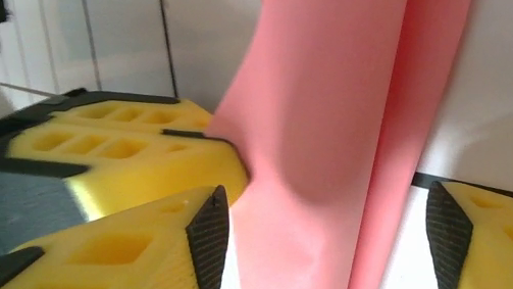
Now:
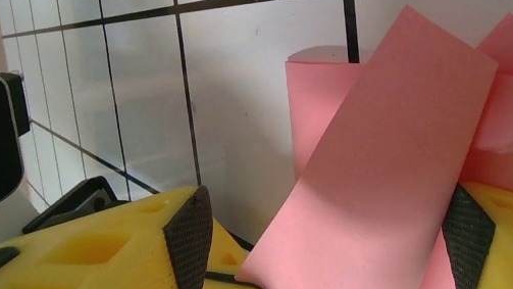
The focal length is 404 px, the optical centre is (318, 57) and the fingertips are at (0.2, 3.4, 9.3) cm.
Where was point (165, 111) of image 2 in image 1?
[138, 18]
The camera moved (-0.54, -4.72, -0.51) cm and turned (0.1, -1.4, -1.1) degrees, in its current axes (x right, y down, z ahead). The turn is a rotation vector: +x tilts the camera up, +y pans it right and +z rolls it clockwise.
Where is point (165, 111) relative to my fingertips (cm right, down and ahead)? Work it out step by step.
In image 1: (138, 18)
Lens distortion: small
Without the rotation = (138, 18) rotated by (-0.1, 1.4, 1.1) degrees = (150, 16)
Shift in y = 16 - 111 = -95 px
Pixels from centre = 16 - 57 = -41 px
Depth = (focal length * move down - pixels from centre * move ahead) / shift = (404 * (-4.72) - (-41) * (-0.51)) / (-95) = (-1906.88 - 20.91) / (-95) = -1927.79 / (-95) = 20.3 cm
Right of the camera = (x - centre x) * depth / focal length = (165 - 318) * 20.3 / 404 = -7.7 cm
Down from the camera = (y - centre y) * depth / focal length = (111 - 57) * 20.3 / 404 = 2.7 cm
Offset = (right, down, depth) - fingertips = (-7.7, 2.7, 20.3) - (0.2, 3.4, 9.3) = (-7.9, -0.7, 11.0) cm
Between the fingers? no
